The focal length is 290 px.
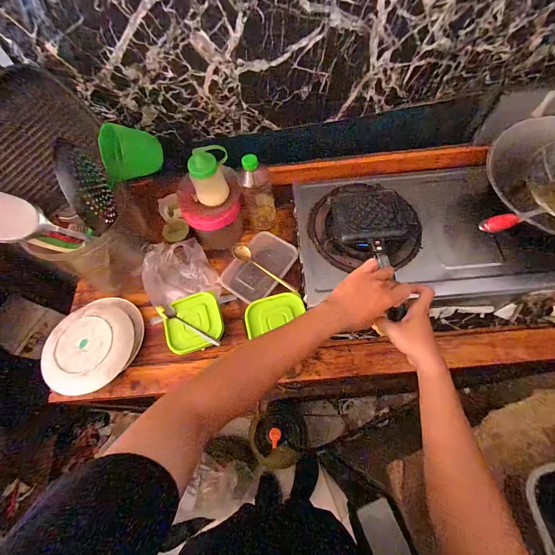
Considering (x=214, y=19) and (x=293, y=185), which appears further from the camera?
(x=293, y=185)

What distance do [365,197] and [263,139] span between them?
31.0 cm

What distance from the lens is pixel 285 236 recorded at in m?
0.800

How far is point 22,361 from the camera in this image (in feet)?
3.544

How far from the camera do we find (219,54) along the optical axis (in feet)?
1.848

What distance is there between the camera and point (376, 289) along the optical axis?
0.459 m

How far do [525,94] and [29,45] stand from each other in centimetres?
109.9

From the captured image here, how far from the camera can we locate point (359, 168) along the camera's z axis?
75.3 cm

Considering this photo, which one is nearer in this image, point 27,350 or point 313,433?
point 27,350

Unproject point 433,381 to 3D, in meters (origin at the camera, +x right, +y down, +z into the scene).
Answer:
(0.226, 0.151, 0.424)

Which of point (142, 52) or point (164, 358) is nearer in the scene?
point (142, 52)

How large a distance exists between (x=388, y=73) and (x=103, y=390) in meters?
0.933

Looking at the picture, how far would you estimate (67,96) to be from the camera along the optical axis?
596 mm

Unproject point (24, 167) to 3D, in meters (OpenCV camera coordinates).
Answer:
(-0.515, -0.224, 0.596)

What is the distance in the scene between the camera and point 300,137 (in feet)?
2.489

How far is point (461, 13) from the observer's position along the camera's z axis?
1.878ft

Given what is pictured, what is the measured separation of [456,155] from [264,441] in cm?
123.8

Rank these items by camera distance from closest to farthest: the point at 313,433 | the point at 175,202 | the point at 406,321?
the point at 406,321 → the point at 175,202 → the point at 313,433

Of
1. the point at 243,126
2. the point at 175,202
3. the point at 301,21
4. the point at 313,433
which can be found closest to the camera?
the point at 301,21

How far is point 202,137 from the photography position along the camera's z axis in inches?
28.31

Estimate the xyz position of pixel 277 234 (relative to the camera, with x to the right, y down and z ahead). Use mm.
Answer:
(-1, -116, 789)

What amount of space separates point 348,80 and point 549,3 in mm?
406

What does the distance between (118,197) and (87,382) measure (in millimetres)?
400
